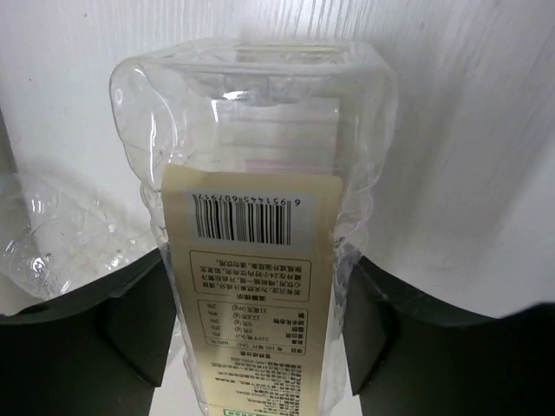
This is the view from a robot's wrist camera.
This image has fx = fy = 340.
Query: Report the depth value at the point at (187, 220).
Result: Approximately 10.4 centimeters.
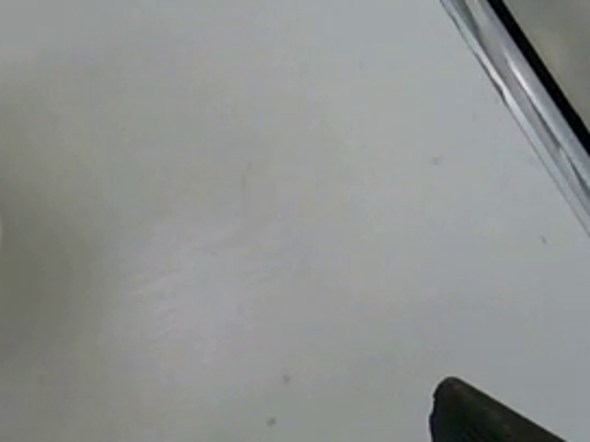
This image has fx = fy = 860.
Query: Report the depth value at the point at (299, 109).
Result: Approximately 46.6 centimeters.
